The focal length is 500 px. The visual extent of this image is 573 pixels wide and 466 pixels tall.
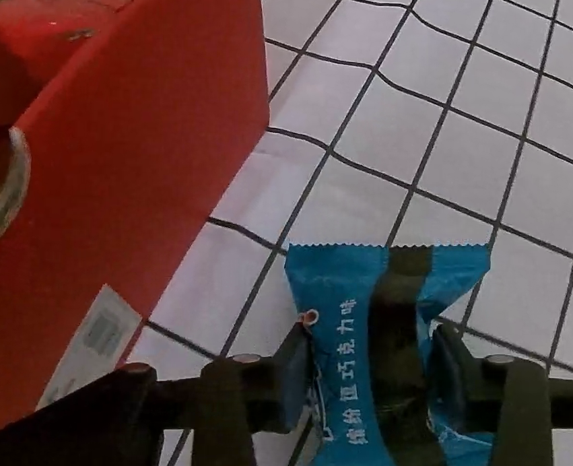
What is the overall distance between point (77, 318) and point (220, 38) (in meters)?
0.090

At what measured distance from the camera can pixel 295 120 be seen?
0.694 feet

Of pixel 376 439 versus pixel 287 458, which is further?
pixel 287 458

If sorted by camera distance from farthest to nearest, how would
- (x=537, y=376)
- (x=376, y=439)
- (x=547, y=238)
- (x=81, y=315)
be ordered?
(x=547, y=238), (x=81, y=315), (x=376, y=439), (x=537, y=376)

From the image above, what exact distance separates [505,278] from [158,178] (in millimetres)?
132

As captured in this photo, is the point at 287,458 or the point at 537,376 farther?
the point at 287,458

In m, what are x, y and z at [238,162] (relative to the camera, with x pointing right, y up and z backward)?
(-0.019, 0.028, -0.199)

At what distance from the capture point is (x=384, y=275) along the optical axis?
0.420 feet

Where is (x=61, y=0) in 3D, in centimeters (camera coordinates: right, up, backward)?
(-5.2, 5.0, -9.6)

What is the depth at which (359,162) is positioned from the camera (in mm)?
204

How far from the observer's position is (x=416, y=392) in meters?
0.114

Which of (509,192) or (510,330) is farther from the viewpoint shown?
(509,192)

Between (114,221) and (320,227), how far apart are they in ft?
0.279

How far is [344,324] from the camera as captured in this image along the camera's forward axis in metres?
0.124

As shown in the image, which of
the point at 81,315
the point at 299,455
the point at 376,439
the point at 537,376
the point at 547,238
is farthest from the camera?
the point at 547,238

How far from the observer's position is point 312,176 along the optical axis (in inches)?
7.92

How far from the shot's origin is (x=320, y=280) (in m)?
0.130

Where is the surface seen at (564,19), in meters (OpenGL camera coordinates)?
(0.155, 0.123, -0.237)

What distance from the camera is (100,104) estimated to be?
106mm

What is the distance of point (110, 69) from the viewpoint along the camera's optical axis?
4.05 inches

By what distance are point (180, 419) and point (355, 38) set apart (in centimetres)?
19.6

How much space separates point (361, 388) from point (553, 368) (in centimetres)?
9.7

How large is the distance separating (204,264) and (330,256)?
7.1 cm
